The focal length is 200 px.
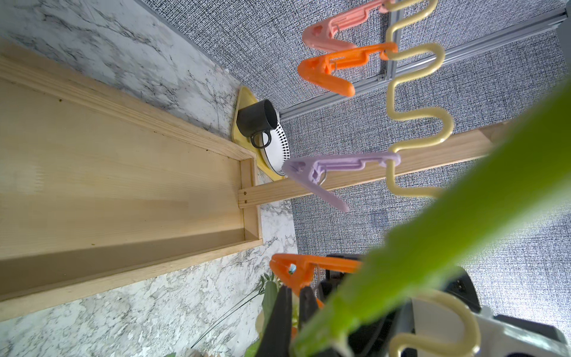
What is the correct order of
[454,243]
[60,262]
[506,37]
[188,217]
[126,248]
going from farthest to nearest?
[506,37] > [188,217] > [126,248] > [60,262] > [454,243]

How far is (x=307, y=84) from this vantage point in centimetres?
77.1

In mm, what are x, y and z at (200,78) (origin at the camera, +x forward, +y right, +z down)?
(473, -216, -229)

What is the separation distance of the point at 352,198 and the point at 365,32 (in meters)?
0.529

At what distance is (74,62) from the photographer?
0.267 m

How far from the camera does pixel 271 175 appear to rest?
69.6 centimetres

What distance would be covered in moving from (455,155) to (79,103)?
571mm

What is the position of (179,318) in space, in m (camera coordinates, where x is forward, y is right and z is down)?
(0.345, -0.195, 0.222)

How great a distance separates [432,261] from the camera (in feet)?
0.141

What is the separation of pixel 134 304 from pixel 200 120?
0.343 m

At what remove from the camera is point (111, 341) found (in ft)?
0.849

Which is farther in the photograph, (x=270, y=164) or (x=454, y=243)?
(x=270, y=164)

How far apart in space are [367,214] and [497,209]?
810 mm

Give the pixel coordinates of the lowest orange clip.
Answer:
[290, 272]

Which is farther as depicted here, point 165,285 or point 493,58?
point 493,58

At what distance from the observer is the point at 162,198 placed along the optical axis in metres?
0.346

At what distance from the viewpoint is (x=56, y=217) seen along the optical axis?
9.02 inches

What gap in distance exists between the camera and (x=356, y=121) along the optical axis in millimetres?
821
